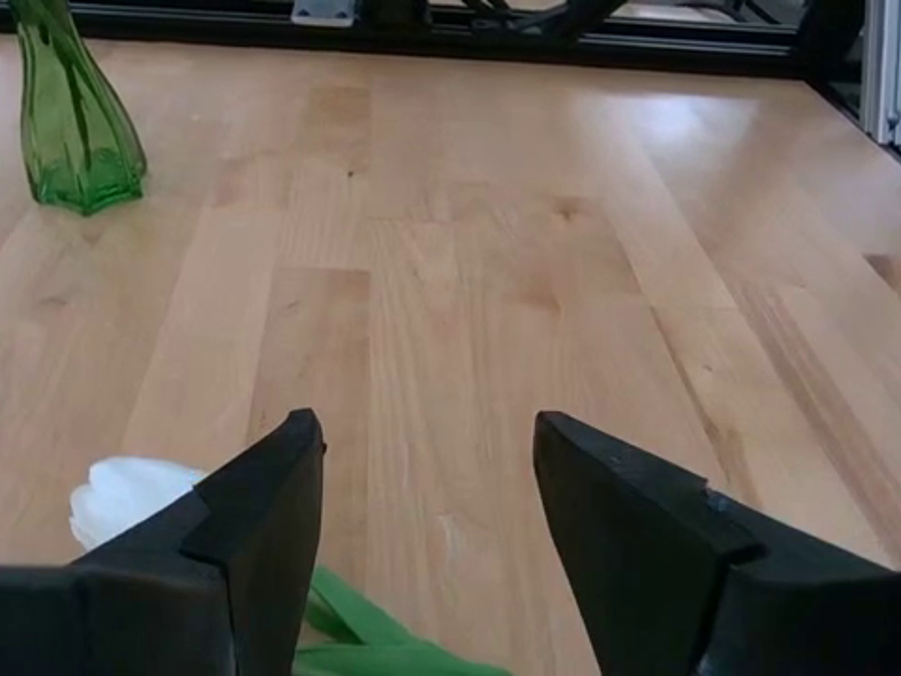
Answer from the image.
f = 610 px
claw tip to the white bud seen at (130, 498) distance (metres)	0.091
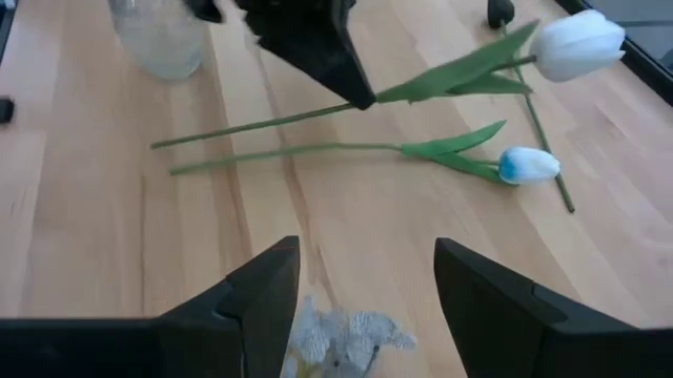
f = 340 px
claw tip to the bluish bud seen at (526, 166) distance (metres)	0.236
